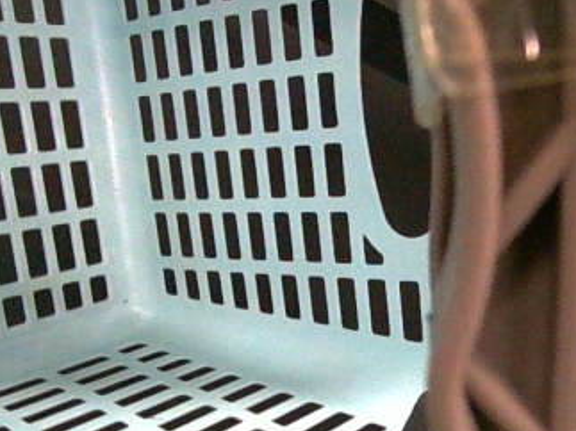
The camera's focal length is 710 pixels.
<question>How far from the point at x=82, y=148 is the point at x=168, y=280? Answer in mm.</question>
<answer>72 millimeters</answer>
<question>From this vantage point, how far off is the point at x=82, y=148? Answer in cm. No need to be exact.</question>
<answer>34 centimeters</answer>
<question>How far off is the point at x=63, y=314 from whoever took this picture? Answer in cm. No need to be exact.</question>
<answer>34 centimeters</answer>
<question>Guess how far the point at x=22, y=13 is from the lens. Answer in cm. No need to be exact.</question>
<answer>33 centimeters</answer>
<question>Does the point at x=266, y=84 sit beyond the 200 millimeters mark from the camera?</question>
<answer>yes</answer>
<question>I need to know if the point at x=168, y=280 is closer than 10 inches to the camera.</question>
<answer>no</answer>
